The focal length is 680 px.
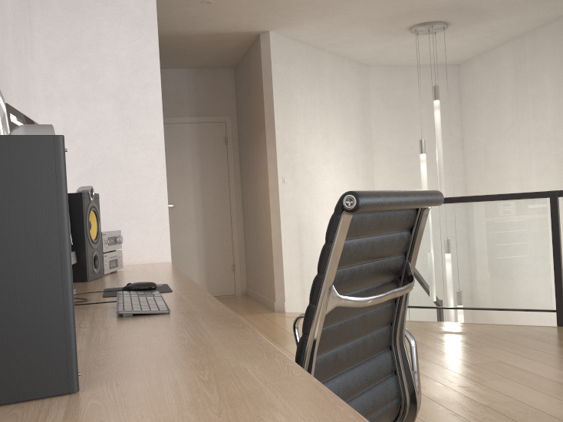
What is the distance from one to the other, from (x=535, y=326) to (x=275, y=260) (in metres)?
2.46

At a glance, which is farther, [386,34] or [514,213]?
[386,34]

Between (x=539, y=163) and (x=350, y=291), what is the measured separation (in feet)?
21.0

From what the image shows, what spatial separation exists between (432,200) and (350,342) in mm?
359

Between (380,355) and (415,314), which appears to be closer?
(380,355)

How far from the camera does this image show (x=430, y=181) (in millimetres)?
8627

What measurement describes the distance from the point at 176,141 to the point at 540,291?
14.5 ft

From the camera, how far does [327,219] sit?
289 inches

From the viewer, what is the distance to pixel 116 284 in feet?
7.56

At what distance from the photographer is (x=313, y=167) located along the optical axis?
7.13m

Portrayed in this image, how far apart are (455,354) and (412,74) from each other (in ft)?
16.5

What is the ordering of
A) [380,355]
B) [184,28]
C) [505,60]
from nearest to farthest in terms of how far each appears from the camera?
[380,355] → [184,28] → [505,60]

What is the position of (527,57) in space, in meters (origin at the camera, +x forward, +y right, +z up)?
(7.31, 2.61, 1.62)

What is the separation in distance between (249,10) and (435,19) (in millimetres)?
1866

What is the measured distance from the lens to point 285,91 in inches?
265

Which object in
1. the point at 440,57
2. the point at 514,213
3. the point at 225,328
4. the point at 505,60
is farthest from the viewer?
the point at 440,57

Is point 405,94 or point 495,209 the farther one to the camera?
point 405,94

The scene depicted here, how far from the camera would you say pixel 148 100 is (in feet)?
10.9

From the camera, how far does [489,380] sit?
144 inches

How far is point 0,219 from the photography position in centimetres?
81

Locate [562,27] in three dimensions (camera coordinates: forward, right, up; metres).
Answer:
(6.73, 2.74, 1.79)

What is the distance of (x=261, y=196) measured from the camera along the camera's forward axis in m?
6.97

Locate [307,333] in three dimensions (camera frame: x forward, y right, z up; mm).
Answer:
(1224, 47, -220)
